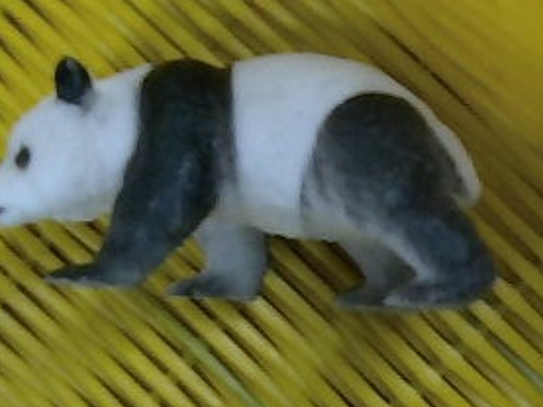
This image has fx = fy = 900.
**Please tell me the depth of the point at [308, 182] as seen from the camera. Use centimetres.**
roughly 14.9 centimetres

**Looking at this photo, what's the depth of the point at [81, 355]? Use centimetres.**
roughly 19.3 centimetres

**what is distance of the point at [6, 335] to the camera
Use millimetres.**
roughly 197 millimetres

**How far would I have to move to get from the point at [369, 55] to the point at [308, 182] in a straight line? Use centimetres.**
roughly 4.0 centimetres

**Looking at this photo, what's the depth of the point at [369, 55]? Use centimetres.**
roughly 17.8 centimetres

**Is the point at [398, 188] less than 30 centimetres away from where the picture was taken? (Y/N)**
Y

